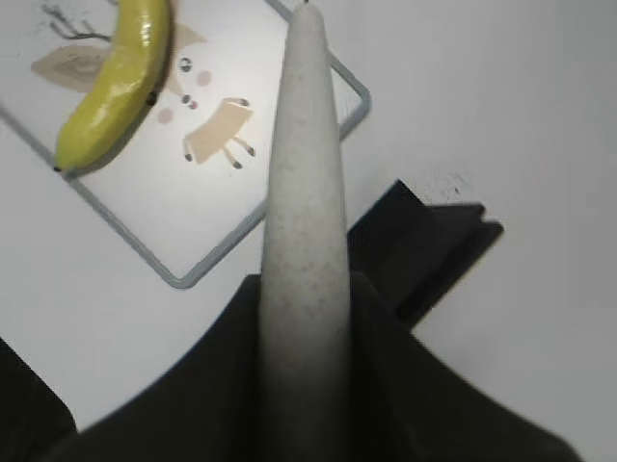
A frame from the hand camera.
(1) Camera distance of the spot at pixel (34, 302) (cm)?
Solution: About 38.2 cm.
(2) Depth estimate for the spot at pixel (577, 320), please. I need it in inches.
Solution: Close to 15.7 in.
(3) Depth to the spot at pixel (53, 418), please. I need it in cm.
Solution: I'd estimate 38.5 cm.
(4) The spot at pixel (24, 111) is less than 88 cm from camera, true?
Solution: Yep
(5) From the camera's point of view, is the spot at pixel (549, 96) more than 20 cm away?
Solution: Yep
